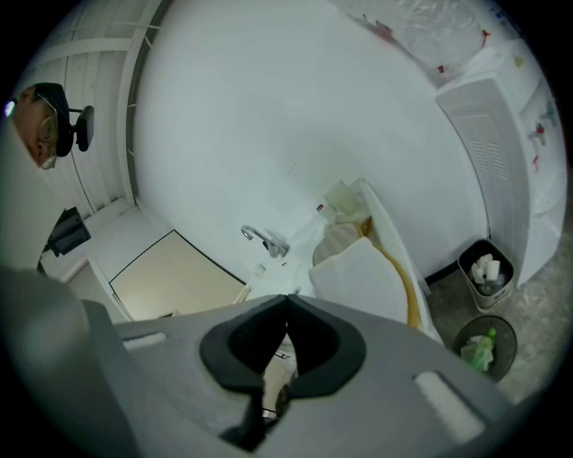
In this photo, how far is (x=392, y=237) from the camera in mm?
165

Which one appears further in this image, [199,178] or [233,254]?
[233,254]

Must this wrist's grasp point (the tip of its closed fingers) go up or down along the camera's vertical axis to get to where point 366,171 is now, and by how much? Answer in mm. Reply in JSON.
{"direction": "up", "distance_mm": 248}

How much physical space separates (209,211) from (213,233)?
7.88 inches

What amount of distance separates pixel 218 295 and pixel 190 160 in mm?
1195

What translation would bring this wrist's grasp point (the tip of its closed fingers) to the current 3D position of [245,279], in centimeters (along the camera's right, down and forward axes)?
(-38.2, 41.7, 105.1)

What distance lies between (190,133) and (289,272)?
90.3 centimetres

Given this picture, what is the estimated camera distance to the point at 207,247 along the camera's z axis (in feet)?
3.672

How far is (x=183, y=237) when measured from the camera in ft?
4.315

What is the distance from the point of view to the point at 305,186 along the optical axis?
514 mm

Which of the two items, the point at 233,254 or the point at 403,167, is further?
the point at 233,254

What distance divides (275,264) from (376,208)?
2.096 feet

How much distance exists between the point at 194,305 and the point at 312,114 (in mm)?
1637

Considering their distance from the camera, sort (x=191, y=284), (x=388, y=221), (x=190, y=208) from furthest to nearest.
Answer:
1. (x=191, y=284)
2. (x=190, y=208)
3. (x=388, y=221)

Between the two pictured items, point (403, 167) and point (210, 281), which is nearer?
point (403, 167)

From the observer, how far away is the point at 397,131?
301 mm

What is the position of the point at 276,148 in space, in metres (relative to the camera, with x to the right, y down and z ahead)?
(-0.047, -0.305, 0.470)

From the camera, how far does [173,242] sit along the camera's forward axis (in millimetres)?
1251

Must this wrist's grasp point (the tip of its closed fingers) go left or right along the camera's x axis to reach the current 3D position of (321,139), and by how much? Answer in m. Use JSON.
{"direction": "right", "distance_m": 0.120}

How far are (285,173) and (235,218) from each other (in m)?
0.419

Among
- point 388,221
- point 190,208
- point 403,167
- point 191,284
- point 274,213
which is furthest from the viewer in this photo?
point 191,284

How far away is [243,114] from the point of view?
42.7cm

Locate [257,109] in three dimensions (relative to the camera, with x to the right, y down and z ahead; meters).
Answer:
(-0.116, -0.446, 0.405)

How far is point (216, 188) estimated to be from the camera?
0.687 m

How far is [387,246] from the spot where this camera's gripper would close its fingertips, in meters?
0.158

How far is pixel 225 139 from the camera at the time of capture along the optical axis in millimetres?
515

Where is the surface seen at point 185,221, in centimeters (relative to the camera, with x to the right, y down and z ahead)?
(-93.4, -6.1, 105.7)
